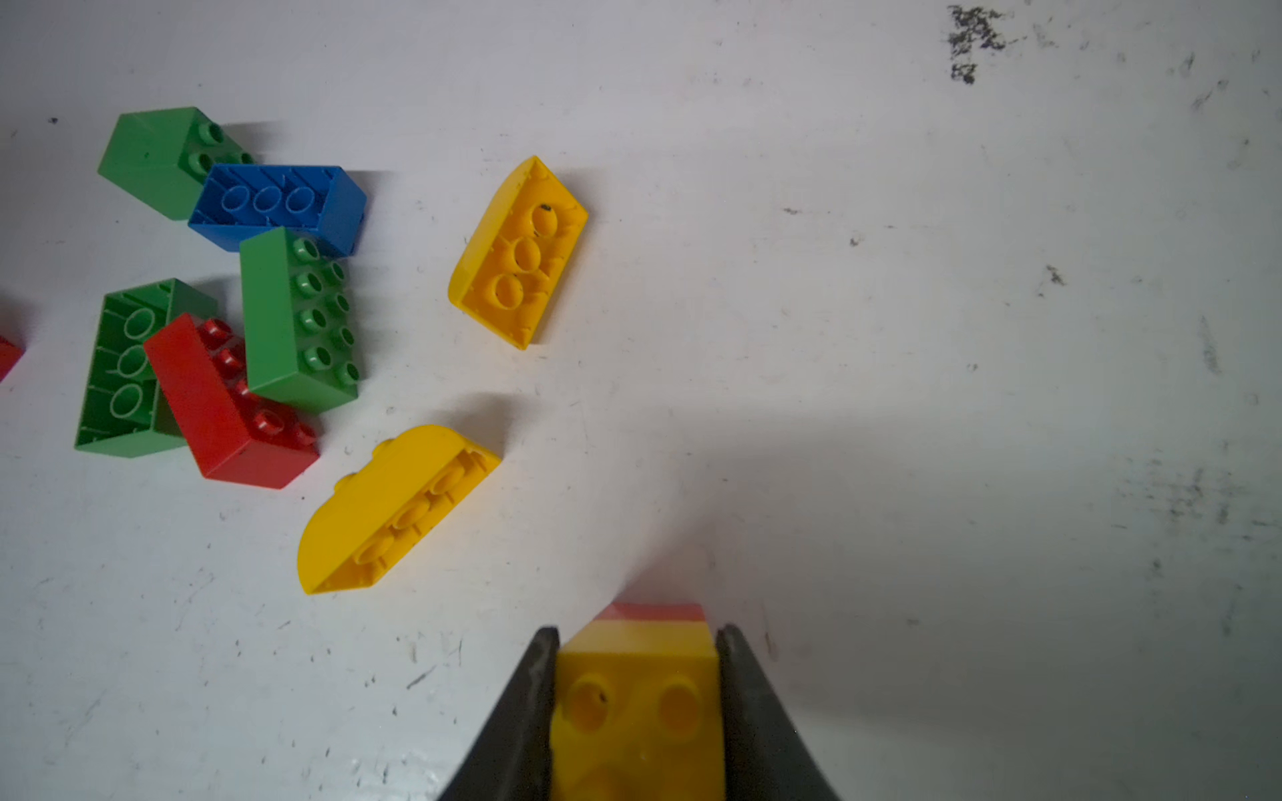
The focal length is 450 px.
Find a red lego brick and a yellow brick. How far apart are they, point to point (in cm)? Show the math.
Red lego brick: at (251, 443), depth ≈ 15.6 cm
Yellow brick: at (518, 248), depth ≈ 17.3 cm
Offset across the image ≈ 11.1 cm
Depth offset = 17.3 − 15.6 = 1.7 cm
Distance = √(offset across the image² + depth offset²) = √(11.1² + 1.7²) = 11.2 cm
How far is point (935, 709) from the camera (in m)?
0.143
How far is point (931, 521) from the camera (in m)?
0.158
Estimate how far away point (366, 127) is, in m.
0.234
